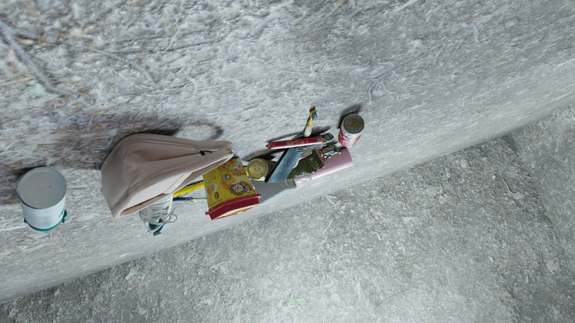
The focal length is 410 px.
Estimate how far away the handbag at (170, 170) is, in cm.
73.8
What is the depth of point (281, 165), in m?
1.069
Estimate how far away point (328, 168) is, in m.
1.312
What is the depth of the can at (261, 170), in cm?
110.4
